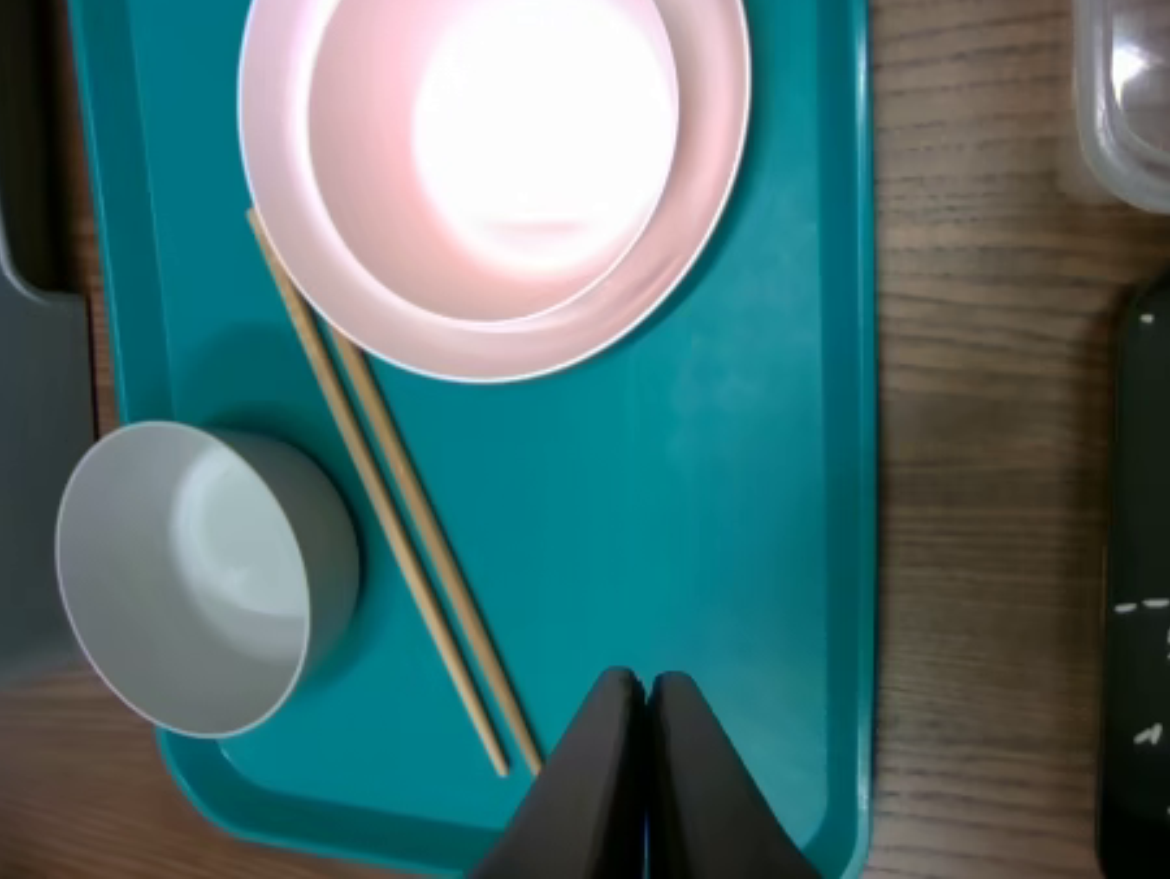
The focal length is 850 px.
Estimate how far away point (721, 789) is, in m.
0.07
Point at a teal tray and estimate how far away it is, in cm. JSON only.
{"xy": [653, 479], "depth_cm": 30.1}
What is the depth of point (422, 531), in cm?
32.5
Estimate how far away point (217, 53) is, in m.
0.33
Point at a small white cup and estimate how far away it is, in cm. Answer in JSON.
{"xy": [209, 557], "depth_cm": 36.1}
